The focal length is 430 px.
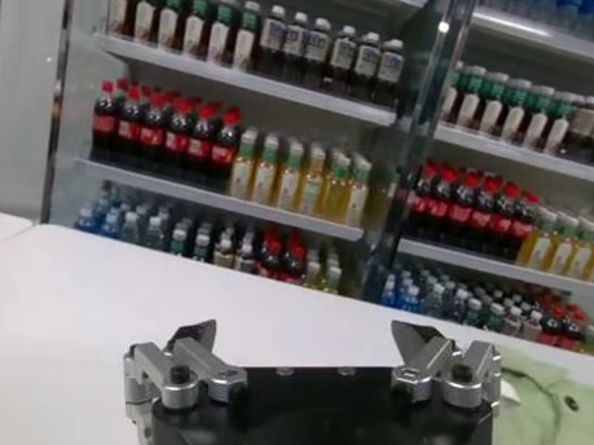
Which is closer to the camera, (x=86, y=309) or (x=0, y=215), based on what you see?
(x=86, y=309)

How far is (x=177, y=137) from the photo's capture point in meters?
1.253

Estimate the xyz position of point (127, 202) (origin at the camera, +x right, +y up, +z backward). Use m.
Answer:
(-0.590, 0.069, -1.459)

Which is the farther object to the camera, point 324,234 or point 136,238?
point 324,234

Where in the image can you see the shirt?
[566, 402]

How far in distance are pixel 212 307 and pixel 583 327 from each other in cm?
145.9

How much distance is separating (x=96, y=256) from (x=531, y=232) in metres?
1.342

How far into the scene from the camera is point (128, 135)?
1242 mm

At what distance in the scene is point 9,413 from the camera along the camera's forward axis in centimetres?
28.2

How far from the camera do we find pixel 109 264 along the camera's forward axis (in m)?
0.516

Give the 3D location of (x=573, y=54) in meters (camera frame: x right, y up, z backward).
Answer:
(0.856, 0.518, -1.348)

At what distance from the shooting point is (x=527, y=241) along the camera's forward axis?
1.418 metres

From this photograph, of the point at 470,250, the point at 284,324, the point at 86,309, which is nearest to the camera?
the point at 86,309

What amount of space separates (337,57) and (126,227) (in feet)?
2.666

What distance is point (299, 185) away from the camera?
1.321 metres

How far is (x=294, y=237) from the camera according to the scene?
4.858 feet

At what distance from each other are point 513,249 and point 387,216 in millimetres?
492

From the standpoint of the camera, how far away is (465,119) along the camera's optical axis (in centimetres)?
133.0
